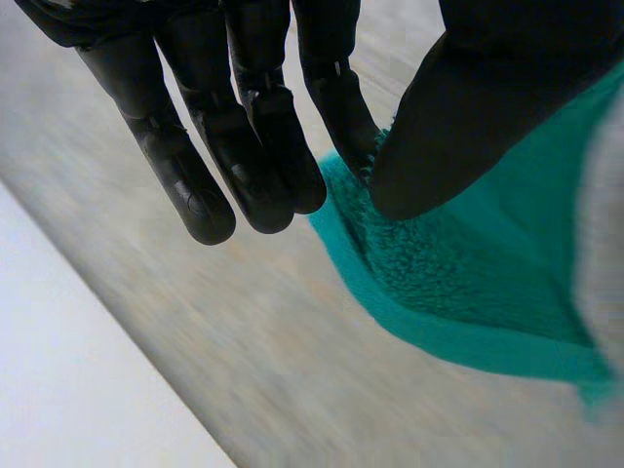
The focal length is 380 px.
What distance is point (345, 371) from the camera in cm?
52.7

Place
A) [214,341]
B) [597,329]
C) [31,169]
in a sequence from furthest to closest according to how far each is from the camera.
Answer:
[31,169]
[214,341]
[597,329]

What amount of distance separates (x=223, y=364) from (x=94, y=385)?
0.215 metres

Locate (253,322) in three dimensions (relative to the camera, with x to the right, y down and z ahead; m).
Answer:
(-0.088, 0.127, 0.572)

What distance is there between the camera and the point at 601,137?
1.630 feet

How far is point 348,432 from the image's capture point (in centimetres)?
51.4

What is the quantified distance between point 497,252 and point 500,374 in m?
0.156

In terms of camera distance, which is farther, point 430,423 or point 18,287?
point 18,287

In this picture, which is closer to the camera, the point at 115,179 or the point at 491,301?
the point at 491,301

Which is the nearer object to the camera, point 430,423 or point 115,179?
point 430,423

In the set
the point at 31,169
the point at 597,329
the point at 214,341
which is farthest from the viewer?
the point at 31,169

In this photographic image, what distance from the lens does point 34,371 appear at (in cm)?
61.0

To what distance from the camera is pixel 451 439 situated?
0.482 metres

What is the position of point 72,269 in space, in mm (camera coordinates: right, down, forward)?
(-413, 56, 653)

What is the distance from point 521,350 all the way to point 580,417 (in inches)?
3.90

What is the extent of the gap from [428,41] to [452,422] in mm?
543

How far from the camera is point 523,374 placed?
0.472m

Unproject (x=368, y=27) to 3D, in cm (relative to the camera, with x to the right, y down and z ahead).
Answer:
(8.8, -33.4, 60.6)

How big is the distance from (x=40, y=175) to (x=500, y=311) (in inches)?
31.69

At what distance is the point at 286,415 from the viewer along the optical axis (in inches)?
21.17

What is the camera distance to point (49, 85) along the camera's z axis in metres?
0.737

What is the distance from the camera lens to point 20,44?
77.0cm

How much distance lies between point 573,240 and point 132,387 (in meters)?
0.663
